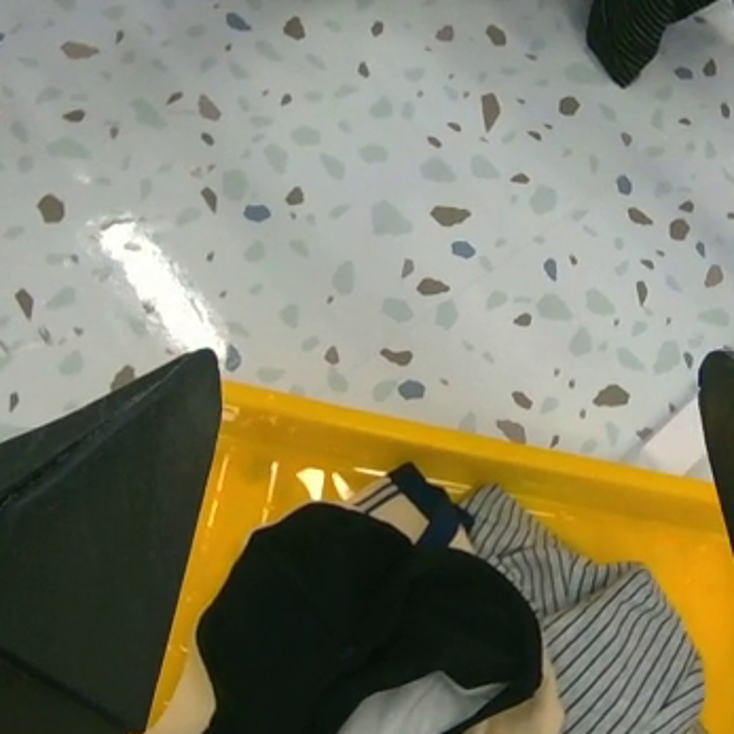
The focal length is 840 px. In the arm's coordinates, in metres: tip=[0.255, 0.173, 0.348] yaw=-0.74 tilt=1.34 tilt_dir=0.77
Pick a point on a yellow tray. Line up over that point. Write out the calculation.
Yellow tray: at (288, 449)
Spot straight below the gripper: (325, 556)
Offset right in the picture: about -0.018 m
Offset up in the picture: about 0.063 m
Picture right, in the arm's axes = (cos(yaw), sin(yaw)) = (cos(-0.74), sin(-0.74)) = (0.738, -0.674)
Picture up, in the arm's axes = (-sin(yaw), cos(yaw)) = (0.674, 0.738)
Move = offset right * picture right + offset up * picture up = -0.018 * (0.738, -0.674) + 0.063 * (0.674, 0.738) = (0.029, 0.059) m
New position = tip + move = (0.255, 0.173) + (0.029, 0.059) = (0.284, 0.232) m
Length of the move = sqrt(0.029^2 + 0.059^2) = 0.066 m
Lined up to begin with (within 0.02 m)? 0.066 >= 0.02, so no
